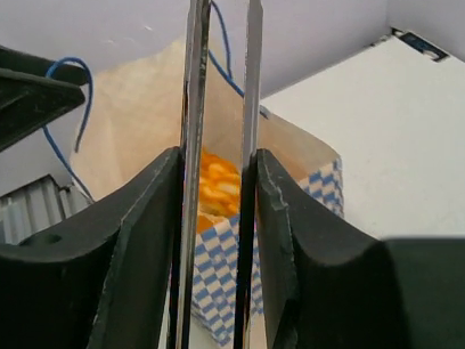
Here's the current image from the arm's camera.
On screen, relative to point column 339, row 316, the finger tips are higher.
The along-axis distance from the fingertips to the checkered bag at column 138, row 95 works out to 27 centimetres.
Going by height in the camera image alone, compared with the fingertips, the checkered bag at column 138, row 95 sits higher.
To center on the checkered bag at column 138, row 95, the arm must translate left.
